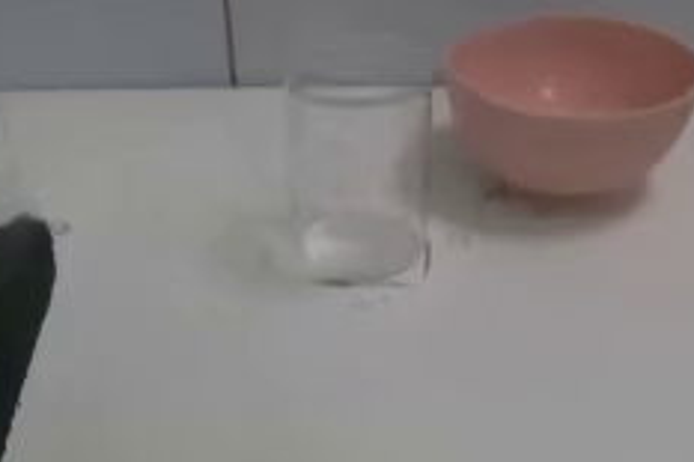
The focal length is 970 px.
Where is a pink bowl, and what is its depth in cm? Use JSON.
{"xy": [579, 87], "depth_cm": 61.8}
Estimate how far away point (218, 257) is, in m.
0.536
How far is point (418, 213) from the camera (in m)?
0.561
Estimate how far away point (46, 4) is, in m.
0.681
